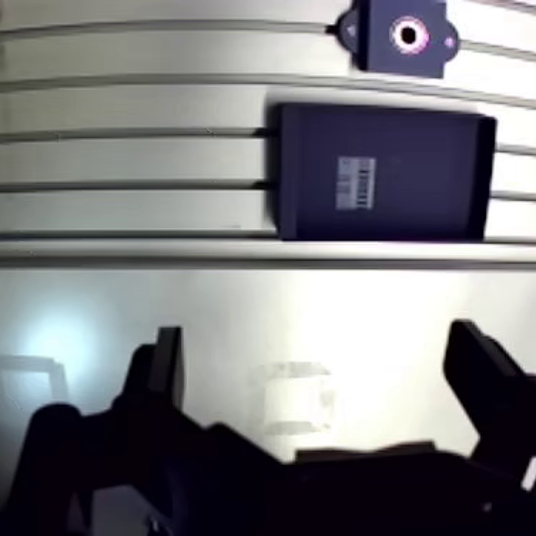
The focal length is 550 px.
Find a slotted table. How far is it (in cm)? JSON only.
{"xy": [90, 156], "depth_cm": 49.6}
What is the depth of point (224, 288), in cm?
53.8
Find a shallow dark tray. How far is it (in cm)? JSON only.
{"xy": [432, 171], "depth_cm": 49.9}
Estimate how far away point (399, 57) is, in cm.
44.0
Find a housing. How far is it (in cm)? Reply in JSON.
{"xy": [398, 32], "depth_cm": 43.1}
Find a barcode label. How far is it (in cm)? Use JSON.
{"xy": [358, 180], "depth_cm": 50.2}
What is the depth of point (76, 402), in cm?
58.8
